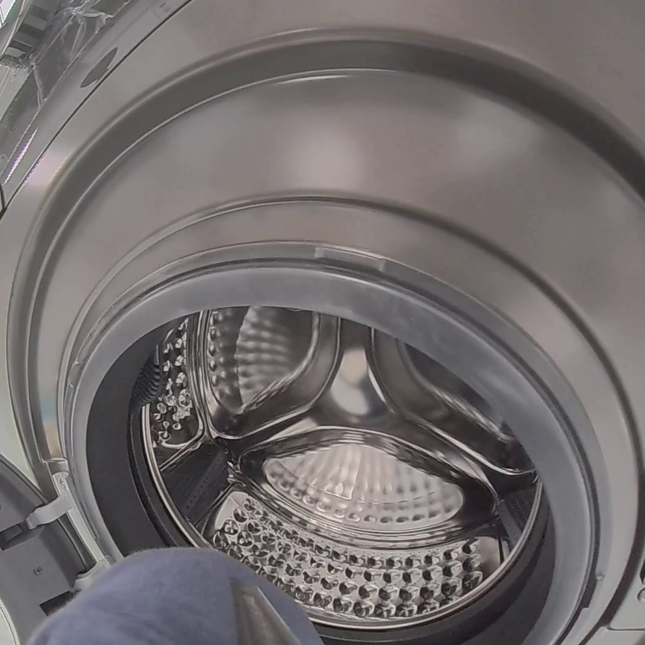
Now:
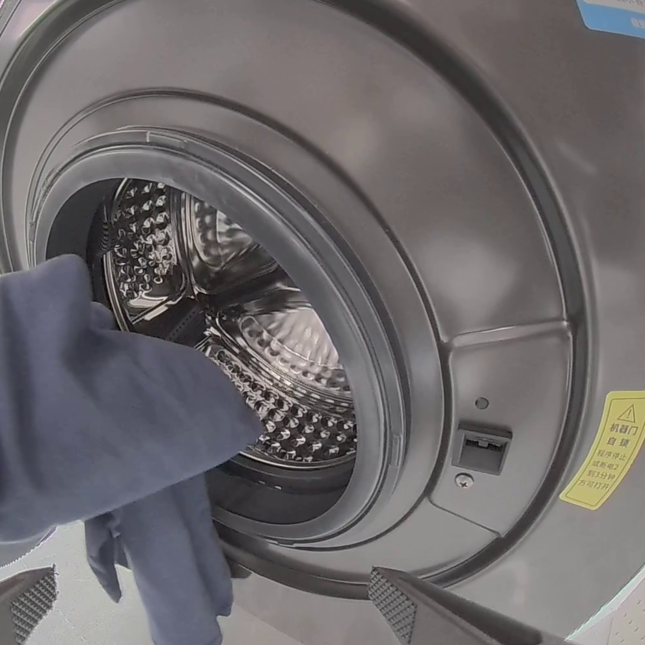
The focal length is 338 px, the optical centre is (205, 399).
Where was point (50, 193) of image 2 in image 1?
[118, 324]
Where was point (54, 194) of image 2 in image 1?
[125, 326]
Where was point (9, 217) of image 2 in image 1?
[38, 351]
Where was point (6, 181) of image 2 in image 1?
[42, 306]
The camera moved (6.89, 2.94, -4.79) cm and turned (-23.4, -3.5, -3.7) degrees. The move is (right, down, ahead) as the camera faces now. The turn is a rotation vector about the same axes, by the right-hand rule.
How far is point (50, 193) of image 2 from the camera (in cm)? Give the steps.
Match in image 1: (118, 324)
Lens distortion: too large to triangulate
Depth by eye ≈ 18.3 cm
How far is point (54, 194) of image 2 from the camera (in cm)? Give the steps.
Match in image 1: (125, 326)
Lens distortion: too large to triangulate
Depth by eye ≈ 18.2 cm
